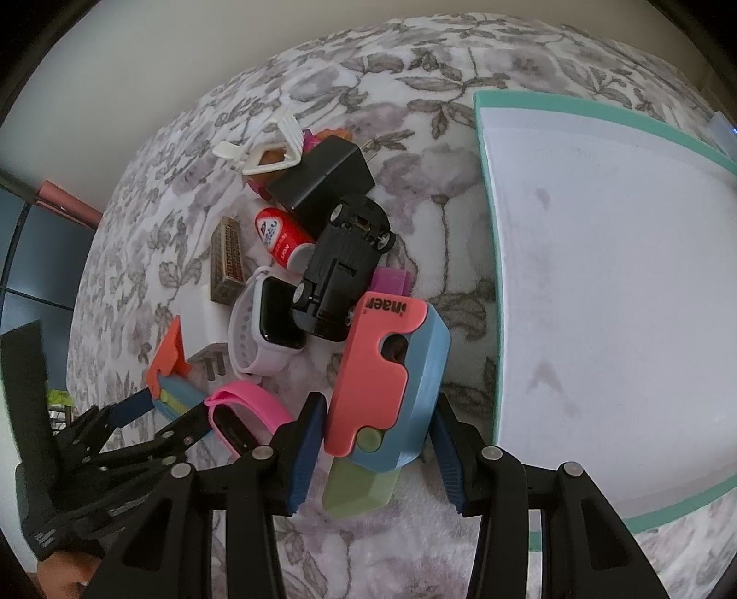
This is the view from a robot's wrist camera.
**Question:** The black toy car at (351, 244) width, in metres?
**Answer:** 0.031 m

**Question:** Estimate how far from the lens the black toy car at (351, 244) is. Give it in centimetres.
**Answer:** 13.0 cm

